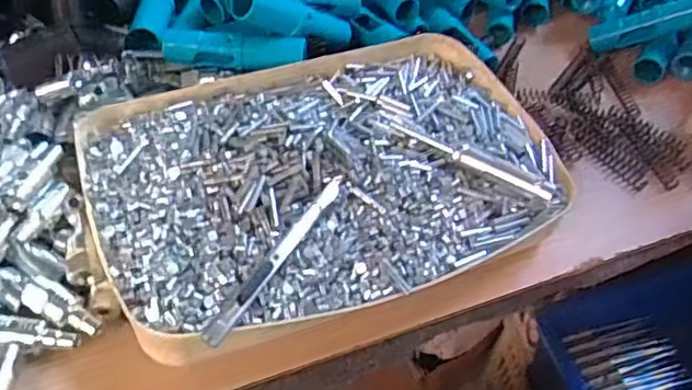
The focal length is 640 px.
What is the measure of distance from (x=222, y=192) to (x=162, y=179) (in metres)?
0.048

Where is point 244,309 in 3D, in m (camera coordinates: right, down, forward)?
(-0.060, 0.067, 0.377)

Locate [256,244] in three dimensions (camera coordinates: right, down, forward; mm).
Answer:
(-56, 31, 403)

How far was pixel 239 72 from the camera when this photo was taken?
54.7cm

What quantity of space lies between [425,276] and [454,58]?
24.7cm

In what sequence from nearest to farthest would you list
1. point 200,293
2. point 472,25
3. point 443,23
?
point 200,293, point 443,23, point 472,25

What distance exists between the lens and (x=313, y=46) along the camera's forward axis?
0.568 meters

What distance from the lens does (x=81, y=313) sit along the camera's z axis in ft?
1.316

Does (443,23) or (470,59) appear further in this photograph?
(443,23)

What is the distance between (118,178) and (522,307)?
0.583 metres

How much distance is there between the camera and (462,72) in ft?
1.865

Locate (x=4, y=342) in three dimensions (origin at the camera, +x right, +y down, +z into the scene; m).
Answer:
(-0.209, 0.090, 0.393)

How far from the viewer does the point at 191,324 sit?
1.220ft

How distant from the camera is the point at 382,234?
435 mm

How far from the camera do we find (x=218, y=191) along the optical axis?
0.427 meters

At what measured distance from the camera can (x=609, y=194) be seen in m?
0.539

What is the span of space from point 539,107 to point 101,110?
1.270ft

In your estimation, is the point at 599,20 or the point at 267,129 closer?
the point at 267,129

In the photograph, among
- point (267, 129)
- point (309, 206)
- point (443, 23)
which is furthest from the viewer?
point (443, 23)

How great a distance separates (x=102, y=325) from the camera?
409 millimetres

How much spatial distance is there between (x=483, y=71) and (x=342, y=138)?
157 millimetres

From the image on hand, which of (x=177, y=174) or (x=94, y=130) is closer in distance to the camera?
(x=177, y=174)

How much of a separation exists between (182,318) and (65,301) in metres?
0.088
